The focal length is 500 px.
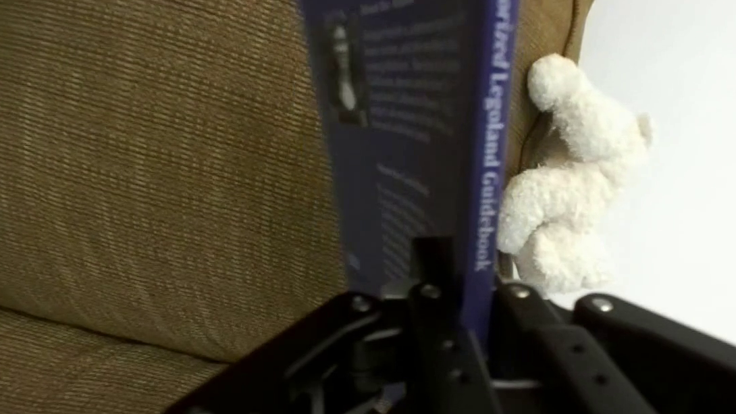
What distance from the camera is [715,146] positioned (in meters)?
0.427

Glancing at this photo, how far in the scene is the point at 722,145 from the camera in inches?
16.79

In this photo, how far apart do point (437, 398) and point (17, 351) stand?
440 millimetres

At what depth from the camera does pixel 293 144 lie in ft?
1.027

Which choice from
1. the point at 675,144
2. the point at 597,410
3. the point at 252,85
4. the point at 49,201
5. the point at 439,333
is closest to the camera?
the point at 597,410

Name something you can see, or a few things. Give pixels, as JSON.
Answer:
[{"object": "book", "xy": [417, 127]}]

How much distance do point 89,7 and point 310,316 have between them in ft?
1.023

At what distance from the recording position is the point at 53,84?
33.0cm

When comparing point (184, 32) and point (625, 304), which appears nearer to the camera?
point (625, 304)

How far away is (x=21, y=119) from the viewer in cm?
34.1

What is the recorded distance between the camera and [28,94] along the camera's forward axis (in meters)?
0.337

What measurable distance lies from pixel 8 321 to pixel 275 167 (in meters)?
0.283

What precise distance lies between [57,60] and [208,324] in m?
0.208

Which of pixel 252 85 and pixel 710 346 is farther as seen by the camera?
pixel 252 85

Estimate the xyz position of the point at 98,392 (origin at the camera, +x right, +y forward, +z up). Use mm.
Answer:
(-210, 378, -145)

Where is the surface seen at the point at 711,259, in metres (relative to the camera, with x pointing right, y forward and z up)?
(0.295, 0.436, -0.045)

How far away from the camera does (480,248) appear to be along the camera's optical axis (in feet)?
0.412

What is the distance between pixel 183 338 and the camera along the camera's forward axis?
1.211ft
